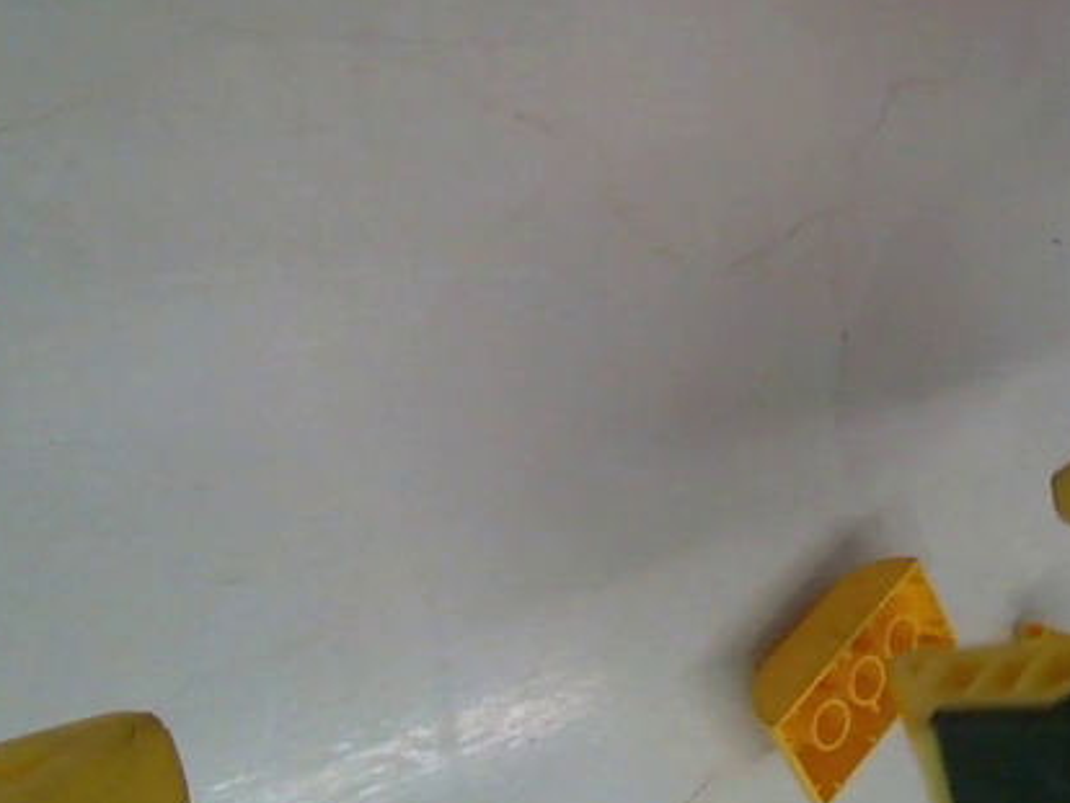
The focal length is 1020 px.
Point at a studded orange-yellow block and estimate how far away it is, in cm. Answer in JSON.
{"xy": [828, 708], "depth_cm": 26.3}
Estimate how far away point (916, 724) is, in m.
0.18
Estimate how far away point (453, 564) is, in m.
0.22
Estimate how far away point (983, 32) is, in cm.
32.3
